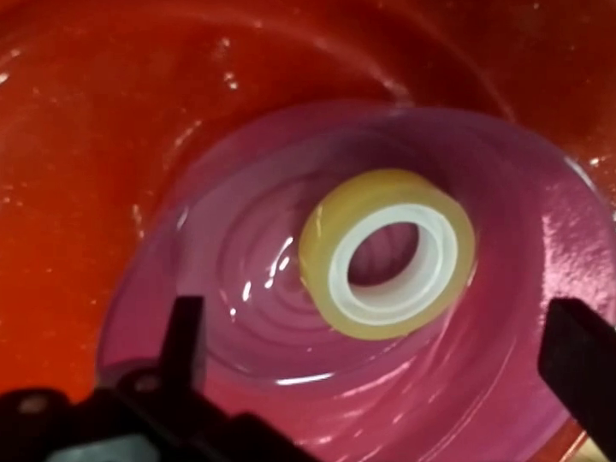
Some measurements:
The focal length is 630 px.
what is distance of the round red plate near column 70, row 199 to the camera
About 6.0 inches from the camera.
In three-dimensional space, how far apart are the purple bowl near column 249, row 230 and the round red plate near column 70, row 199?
Estimated: 1.8 inches.
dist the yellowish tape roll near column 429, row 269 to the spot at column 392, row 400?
About 2.0 inches, straight-line.
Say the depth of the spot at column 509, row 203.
I'd estimate 6.9 inches.
